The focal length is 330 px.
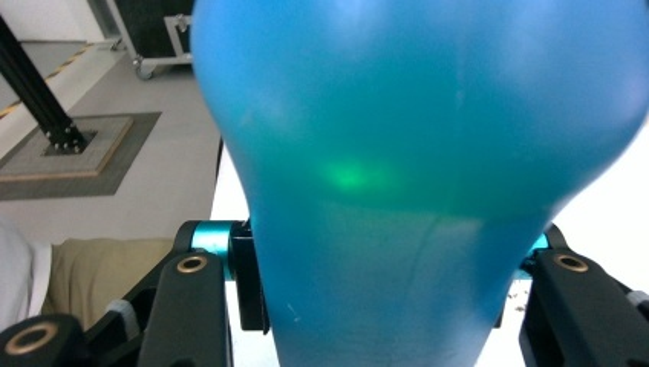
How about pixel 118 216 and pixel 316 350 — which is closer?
pixel 316 350

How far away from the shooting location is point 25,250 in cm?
38.1

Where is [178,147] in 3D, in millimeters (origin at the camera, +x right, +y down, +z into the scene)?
(-659, -161, 1503)

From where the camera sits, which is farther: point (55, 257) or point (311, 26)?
point (55, 257)

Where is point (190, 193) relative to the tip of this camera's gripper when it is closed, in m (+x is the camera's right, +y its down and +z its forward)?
(-0.524, 0.034, 1.170)

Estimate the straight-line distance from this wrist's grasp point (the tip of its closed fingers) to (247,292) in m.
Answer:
0.044

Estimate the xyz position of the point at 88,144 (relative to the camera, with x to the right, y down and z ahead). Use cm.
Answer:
(-106.1, -17.3, 148.5)

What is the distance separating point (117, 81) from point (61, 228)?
3.983 ft

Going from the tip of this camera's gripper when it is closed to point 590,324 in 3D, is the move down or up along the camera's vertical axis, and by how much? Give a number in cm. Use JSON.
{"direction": "down", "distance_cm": 1.7}

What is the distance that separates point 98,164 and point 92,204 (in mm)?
218

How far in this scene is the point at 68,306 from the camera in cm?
36.0

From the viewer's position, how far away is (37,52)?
7.594ft

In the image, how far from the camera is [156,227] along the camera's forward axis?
115.8 cm

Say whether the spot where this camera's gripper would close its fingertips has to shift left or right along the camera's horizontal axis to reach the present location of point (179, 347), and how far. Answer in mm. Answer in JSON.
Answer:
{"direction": "left", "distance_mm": 30}

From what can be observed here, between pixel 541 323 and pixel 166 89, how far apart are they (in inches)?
85.64

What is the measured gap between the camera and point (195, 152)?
4.837 ft

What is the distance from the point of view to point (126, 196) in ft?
4.188

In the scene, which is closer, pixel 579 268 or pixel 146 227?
pixel 579 268

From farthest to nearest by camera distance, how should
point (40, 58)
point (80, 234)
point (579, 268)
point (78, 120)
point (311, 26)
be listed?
1. point (40, 58)
2. point (78, 120)
3. point (80, 234)
4. point (579, 268)
5. point (311, 26)

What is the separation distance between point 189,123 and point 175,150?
0.230 m

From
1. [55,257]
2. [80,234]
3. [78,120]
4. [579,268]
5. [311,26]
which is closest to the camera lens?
[311,26]

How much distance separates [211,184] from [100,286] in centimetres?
95.8

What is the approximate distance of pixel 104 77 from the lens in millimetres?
2078

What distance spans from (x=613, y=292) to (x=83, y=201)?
1546 millimetres

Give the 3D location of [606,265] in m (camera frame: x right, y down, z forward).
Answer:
(0.221, 0.064, 0.257)

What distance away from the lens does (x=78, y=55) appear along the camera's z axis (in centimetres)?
230.7

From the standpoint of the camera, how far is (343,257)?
0.172 ft
